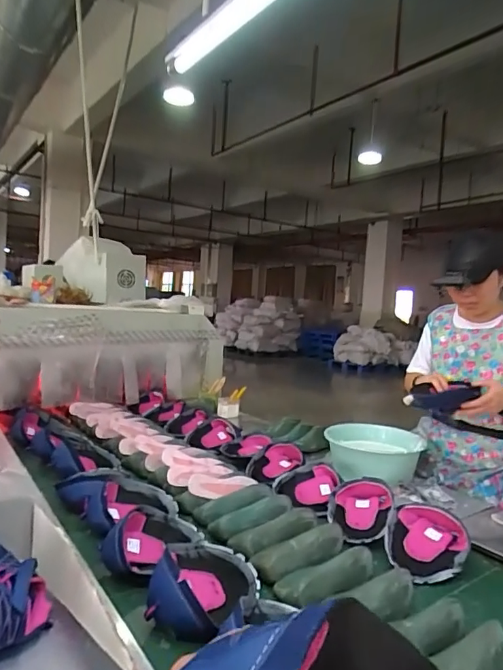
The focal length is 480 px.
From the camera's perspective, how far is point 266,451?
161.3cm

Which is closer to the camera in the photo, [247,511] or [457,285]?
[247,511]

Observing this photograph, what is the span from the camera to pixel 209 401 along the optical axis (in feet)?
7.981

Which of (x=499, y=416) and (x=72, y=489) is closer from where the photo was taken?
(x=72, y=489)

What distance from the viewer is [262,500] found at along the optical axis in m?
1.199

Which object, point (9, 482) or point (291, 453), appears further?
point (291, 453)

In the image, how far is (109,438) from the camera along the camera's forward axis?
1778mm

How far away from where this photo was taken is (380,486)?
1.252 m

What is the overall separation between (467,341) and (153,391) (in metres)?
1.462

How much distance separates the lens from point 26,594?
0.723 meters

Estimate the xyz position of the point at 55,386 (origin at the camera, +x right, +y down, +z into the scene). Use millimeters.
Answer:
(-890, 233, 2174)

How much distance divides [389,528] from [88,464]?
930 mm

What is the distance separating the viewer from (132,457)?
5.149ft

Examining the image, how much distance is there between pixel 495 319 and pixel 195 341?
1.358m

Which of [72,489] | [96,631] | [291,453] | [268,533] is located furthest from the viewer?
[291,453]

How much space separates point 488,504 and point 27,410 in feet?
5.577

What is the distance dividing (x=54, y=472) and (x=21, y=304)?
87.3 centimetres

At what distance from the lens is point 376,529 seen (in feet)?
3.774

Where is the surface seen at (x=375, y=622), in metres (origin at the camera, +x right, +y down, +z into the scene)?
(0.065, 0.150, 0.250)

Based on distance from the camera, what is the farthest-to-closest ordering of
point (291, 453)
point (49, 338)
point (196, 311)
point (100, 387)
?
point (196, 311) > point (100, 387) > point (49, 338) > point (291, 453)

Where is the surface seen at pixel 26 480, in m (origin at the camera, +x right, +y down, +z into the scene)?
(-0.655, 0.423, 1.398)

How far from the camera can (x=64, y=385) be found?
2.178 meters

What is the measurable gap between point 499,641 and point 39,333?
180.7 cm
